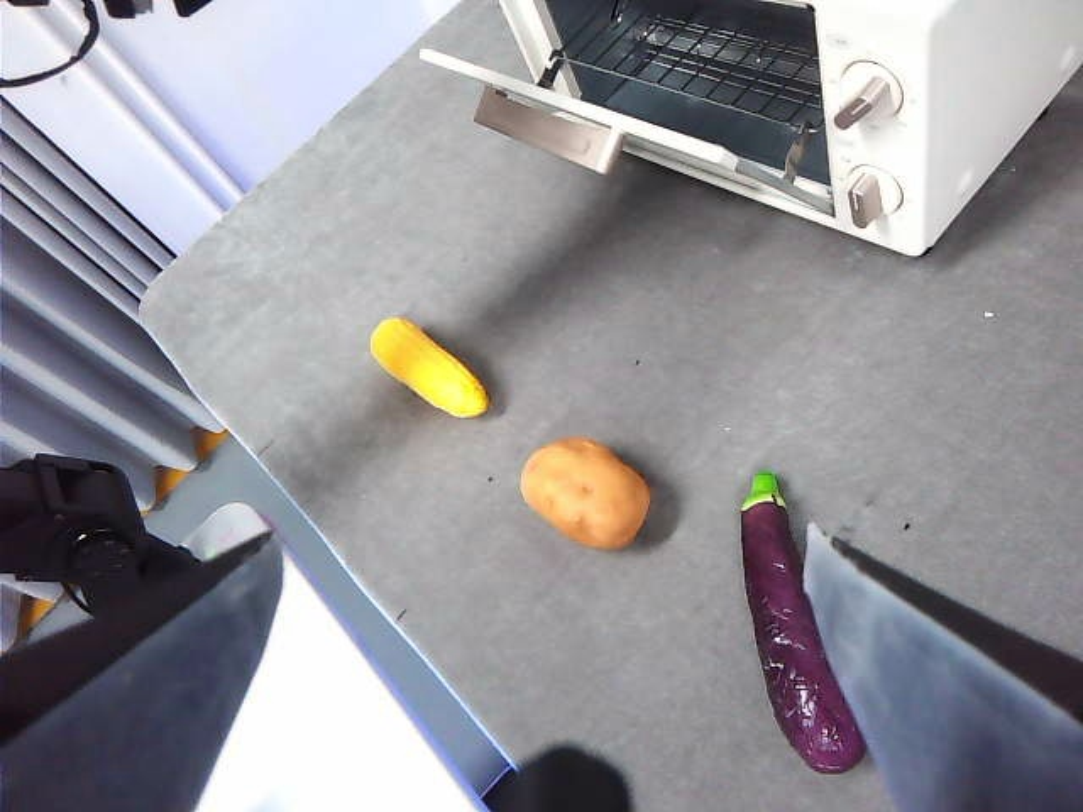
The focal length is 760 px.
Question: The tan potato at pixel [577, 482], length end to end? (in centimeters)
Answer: Best guess, 8.3 centimeters.

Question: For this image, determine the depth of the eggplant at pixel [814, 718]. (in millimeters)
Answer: About 57 millimeters.

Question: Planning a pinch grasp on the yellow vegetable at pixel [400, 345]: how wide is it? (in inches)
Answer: 1.6 inches or so.

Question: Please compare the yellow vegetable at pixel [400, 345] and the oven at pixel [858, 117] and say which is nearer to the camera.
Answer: The oven is nearer the lens.

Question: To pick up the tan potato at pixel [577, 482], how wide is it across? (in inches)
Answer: roughly 2.3 inches

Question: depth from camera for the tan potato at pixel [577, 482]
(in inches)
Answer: Roughly 18.5 inches.

